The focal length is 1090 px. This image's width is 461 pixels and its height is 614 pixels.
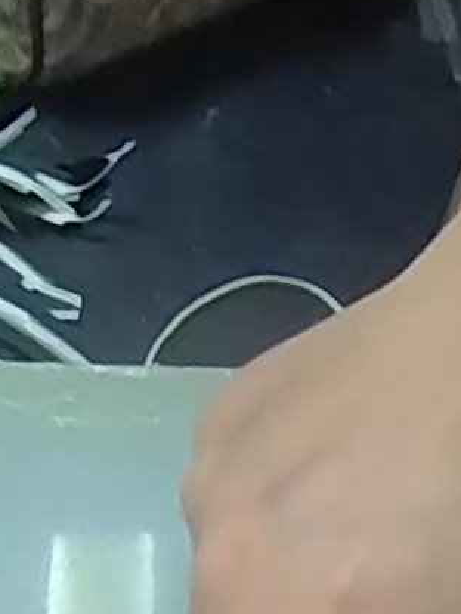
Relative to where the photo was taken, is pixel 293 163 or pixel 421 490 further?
pixel 293 163

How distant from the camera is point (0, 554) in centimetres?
26.4

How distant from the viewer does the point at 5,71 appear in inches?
16.30

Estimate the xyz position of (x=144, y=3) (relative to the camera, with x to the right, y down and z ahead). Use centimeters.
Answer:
(-3.3, -11.4, 40.2)

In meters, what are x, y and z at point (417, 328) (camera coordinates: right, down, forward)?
(0.033, 0.004, 0.190)

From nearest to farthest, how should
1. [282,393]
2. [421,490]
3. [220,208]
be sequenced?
[421,490], [282,393], [220,208]

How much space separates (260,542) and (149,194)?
0.757 feet

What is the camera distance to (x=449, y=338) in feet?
0.610

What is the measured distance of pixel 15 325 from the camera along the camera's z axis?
1.088ft

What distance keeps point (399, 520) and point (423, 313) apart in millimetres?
39

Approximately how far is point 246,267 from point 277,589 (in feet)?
0.647

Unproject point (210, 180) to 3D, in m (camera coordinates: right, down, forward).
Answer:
(-0.007, -0.047, 0.401)

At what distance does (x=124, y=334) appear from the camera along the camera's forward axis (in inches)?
13.43

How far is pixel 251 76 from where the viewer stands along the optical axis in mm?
429

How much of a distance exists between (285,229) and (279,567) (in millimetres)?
219

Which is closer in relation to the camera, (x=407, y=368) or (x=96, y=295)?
(x=407, y=368)

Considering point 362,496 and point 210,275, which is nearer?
point 362,496

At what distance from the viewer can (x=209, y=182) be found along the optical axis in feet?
1.309

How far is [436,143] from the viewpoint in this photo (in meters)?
0.422

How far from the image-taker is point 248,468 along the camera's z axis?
0.616 ft

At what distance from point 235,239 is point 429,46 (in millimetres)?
152

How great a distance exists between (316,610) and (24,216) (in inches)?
8.97

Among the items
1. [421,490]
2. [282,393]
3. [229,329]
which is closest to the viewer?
[421,490]
